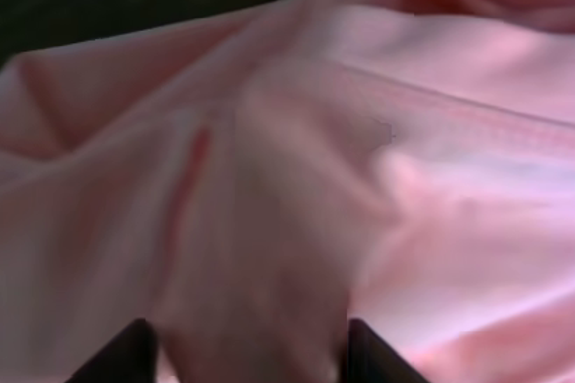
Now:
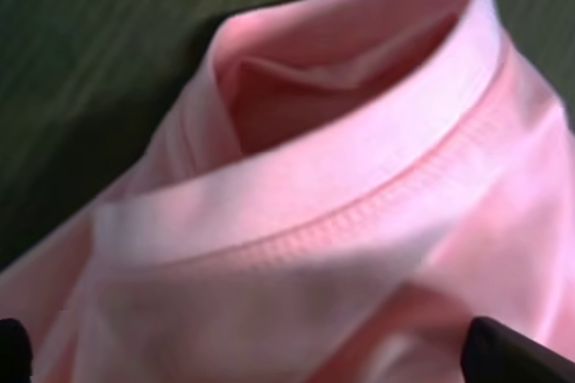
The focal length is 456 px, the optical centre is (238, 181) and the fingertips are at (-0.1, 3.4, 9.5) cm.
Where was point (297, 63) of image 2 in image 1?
out of view
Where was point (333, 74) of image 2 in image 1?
[507, 16]
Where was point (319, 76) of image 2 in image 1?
[491, 11]
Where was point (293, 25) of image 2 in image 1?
out of view
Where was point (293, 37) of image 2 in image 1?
out of view
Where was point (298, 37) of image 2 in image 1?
out of view
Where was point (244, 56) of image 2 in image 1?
out of view
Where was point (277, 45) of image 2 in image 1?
out of view
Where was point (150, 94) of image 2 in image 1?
out of view
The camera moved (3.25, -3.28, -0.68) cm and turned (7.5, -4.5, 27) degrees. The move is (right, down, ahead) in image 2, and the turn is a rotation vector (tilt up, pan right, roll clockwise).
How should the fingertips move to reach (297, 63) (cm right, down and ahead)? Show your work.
In image 1: out of view, so can't triangulate
Depth by eye ~ 15.1 cm
Right of the camera = (x - centre x) * depth / focal length = (297 - 238) * 15.1 / 456 = 2.0 cm
Down from the camera = (y - centre y) * depth / focal length = (63 - 181) * 15.1 / 456 = -3.9 cm
From the fingertips = (right, down, depth) - fingertips = (2.0, -3.9, 15.1) - (-0.1, 3.4, 9.5) = (2.1, -7.3, 5.6) cm
Would the fingertips close on that exact spot? no
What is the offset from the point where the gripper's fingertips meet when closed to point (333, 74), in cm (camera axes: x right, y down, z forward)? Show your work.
In image 1: (507, 16)
Lens distortion: small
With the camera's turn undone = (507, 16) rotated by (-7.5, 4.5, -27) degrees = (448, -36)
Shift in x = 448 - 333 = 115 px
Pixels from centre = 448 - 238 = 210 px
Depth = (focal length * move right - pixels from centre * move ahead) / shift = (456 * 3.25 - 210 * (-0.68)) / 115 = (1482 - (-142.8)) / 115 = 1624.8 / 115 = 14.1 cm
Right of the camera = (x - centre x) * depth / focal length = (333 - 238) * 14.1 / 456 = 2.9 cm
Down from the camera = (y - centre y) * depth / focal length = (74 - 181) * 14.1 / 456 = -3.3 cm
From the fingertips = (right, down, depth) - fingertips = (2.9, -3.3, 14.1) - (-0.1, 3.4, 9.5) = (3.0, -6.7, 4.6) cm
Would the fingertips close on that exact spot? no
